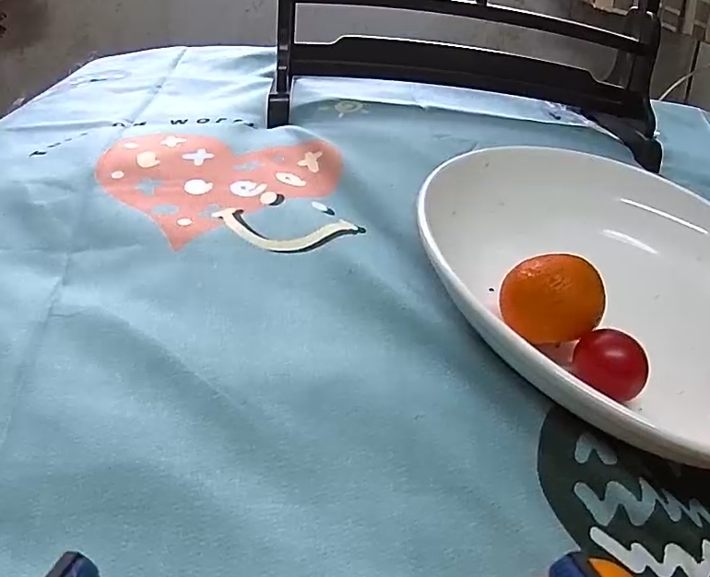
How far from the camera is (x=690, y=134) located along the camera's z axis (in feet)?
1.955

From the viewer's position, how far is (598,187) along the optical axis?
35.6 cm

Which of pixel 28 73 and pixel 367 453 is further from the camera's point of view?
pixel 28 73

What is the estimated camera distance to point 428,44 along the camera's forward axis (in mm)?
489

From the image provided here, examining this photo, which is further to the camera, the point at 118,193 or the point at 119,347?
the point at 118,193

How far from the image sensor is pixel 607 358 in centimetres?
19.9

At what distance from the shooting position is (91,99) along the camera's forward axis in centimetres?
47.0

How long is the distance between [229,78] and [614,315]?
0.436m

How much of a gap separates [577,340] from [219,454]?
144 mm

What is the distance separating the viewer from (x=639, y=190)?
0.354 metres

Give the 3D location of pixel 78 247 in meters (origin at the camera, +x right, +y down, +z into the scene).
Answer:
(-0.142, -0.026, 0.271)

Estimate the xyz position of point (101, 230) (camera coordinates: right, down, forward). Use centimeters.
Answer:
(-13.4, -3.5, 28.3)

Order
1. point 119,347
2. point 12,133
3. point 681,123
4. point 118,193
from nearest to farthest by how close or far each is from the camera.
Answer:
1. point 119,347
2. point 118,193
3. point 12,133
4. point 681,123

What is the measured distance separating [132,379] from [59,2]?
3.634 feet

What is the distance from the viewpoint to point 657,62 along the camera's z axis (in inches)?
40.88

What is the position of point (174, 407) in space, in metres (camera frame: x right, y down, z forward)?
(-0.065, 0.042, 0.194)

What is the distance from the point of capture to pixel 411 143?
16.22 inches

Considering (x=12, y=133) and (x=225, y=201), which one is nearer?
(x=225, y=201)

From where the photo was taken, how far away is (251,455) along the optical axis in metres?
0.182

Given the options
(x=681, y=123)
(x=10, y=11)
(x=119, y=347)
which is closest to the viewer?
(x=119, y=347)

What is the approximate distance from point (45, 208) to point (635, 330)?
32.5 cm

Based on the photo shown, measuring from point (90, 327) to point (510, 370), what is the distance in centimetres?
17.7

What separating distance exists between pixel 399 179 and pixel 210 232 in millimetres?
130
